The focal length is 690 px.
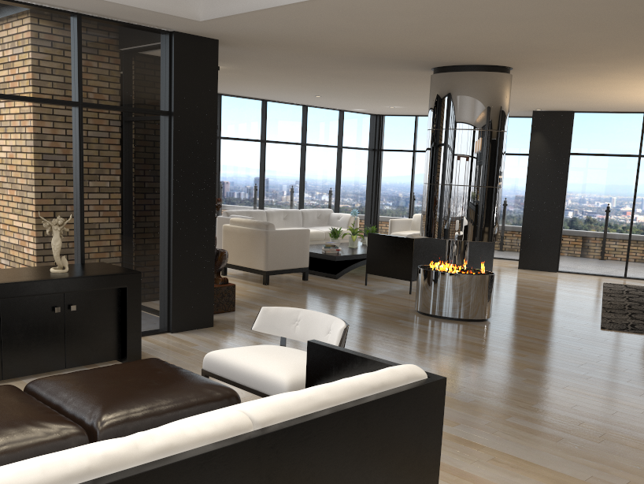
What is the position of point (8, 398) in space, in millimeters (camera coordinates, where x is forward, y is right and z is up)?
(3211, -1470, -732)

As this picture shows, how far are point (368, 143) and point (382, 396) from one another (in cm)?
1204

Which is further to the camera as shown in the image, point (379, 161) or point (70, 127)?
point (379, 161)

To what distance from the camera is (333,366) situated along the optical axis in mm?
3338

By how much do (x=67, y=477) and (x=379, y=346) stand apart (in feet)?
15.7

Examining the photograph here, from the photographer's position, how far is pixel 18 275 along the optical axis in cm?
503

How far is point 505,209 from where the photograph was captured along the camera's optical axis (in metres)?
13.6

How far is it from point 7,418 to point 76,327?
2.32 metres

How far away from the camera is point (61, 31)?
5.65 metres

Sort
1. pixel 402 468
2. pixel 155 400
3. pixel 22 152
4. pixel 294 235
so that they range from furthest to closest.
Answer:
pixel 294 235 → pixel 22 152 → pixel 155 400 → pixel 402 468

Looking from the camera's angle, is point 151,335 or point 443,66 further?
point 443,66

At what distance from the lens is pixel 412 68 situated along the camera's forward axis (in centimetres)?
783

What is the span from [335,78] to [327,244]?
2597mm

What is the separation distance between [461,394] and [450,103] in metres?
3.60

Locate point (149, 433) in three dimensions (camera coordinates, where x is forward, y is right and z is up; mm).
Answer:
(2038, -515, -569)

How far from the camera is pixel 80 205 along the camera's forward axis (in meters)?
5.83

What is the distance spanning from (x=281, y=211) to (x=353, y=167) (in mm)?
2380

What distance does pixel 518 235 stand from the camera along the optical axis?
1356 cm

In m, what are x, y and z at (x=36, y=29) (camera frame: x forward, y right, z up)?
(5.51, -2.21, 1.64)

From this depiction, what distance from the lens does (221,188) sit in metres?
11.8

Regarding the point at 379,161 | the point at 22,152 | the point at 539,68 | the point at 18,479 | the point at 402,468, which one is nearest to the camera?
the point at 18,479

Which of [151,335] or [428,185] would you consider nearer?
[151,335]

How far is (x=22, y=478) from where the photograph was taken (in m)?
1.73
